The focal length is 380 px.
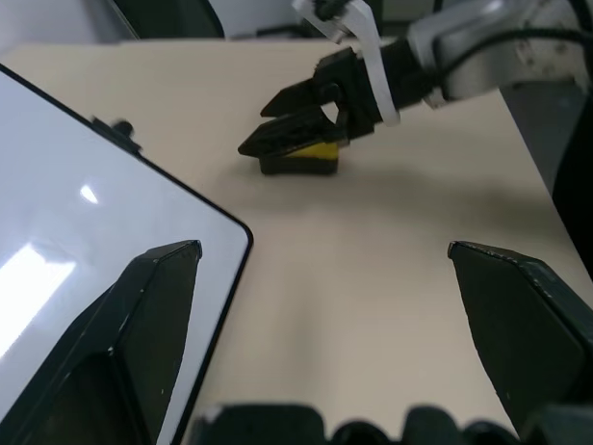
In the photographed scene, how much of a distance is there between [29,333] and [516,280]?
186 mm

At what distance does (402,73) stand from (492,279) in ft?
0.753

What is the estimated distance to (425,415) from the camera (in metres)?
0.056

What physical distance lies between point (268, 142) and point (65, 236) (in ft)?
0.541

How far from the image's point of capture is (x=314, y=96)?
311 millimetres

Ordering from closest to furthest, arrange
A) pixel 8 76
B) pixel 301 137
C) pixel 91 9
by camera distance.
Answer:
pixel 8 76 → pixel 301 137 → pixel 91 9

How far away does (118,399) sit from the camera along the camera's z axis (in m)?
0.061

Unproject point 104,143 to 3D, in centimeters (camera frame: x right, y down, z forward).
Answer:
(-11.8, -4.9, 23.2)

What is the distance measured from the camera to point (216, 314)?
0.221m

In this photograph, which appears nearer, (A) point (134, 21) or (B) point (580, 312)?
(B) point (580, 312)

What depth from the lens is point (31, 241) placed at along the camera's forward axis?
0.595 feet

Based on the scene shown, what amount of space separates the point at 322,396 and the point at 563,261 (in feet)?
0.682

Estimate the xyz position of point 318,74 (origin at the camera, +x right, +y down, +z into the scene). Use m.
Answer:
(0.017, -0.115, 0.293)

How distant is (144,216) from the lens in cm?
22.3

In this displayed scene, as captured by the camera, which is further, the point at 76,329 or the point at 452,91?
the point at 452,91

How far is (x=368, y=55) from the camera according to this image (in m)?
0.269

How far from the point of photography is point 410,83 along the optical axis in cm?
27.6
